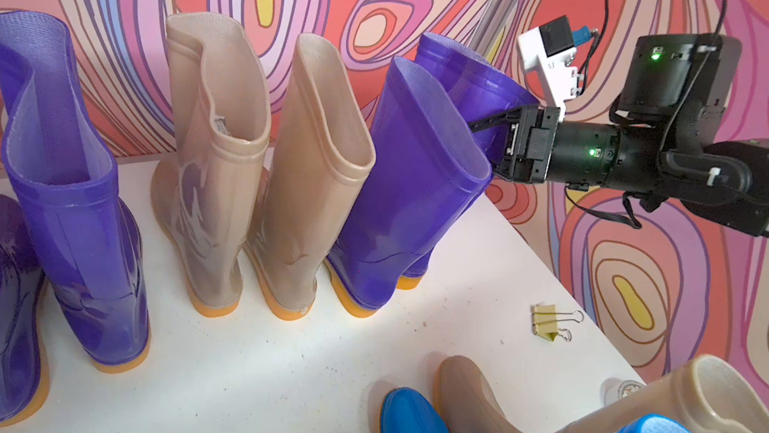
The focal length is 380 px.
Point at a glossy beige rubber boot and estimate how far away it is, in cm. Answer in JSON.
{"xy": [204, 187], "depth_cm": 29.7}
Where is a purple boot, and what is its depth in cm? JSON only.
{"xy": [91, 267], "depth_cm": 23.9}
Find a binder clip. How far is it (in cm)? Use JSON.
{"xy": [546, 316], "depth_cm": 61.6}
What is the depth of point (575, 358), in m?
0.598
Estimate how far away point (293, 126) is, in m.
0.333
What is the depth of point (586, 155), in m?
0.359
